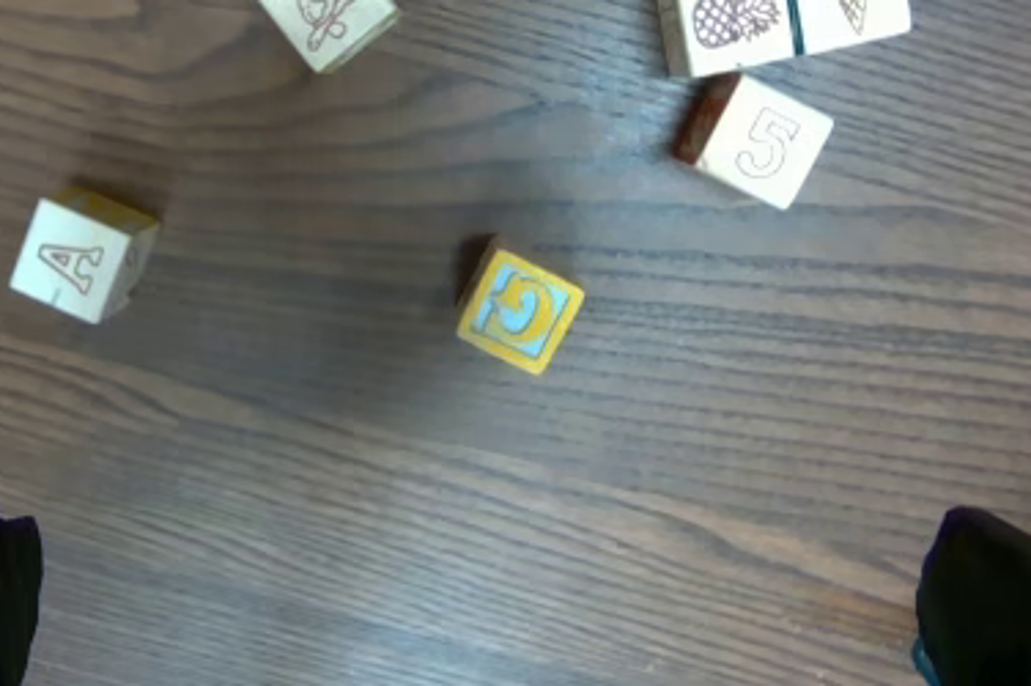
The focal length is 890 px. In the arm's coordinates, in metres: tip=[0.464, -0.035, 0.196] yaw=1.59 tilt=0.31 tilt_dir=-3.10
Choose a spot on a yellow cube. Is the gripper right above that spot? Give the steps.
Yellow cube: pixel (525, 300)
Going straight down, the gripper lands at: (447, 256)
Gap right in the picture ≈ 0.024 m
Gap up in the picture ≈ -0.008 m
Picture right, in the arm's axes = (cos(yaw), sin(yaw)) = (cos(1.59), sin(1.59)) = (-0.019, 1.000)
Picture up, in the arm's axes = (-sin(yaw), cos(yaw)) = (-1.000, -0.019)
Move = gap right · picture right + gap up · picture up = 0.024 · (-0.019, 1.000) + (-0.008) · (-1.000, -0.019) = (0.008, 0.024) m
New position = tip + move = (0.464, -0.035) + (0.008, 0.024) = (0.472, -0.011) m
Distance to move = √(0.008² + 0.024²) = 0.025 m
Lined up (within 0.02 m)? 0.025 ≥ 0.02, so no
